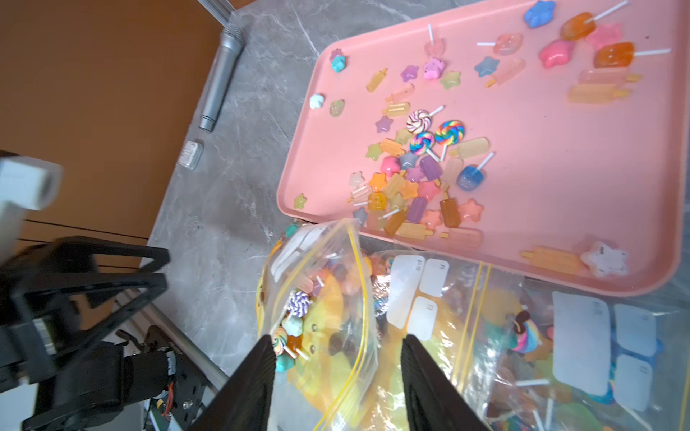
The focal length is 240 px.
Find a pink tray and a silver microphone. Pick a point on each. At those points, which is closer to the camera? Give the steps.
Pink tray: pixel (585, 171), depth ~ 19.7 cm
Silver microphone: pixel (231, 36), depth ~ 53.4 cm
Depths: 19.7 < 53.4
Answer: pink tray
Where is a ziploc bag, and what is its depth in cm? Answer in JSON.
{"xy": [324, 395], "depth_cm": 21.8}
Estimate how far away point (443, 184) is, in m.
0.253
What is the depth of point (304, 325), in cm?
25.9
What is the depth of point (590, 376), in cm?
15.5
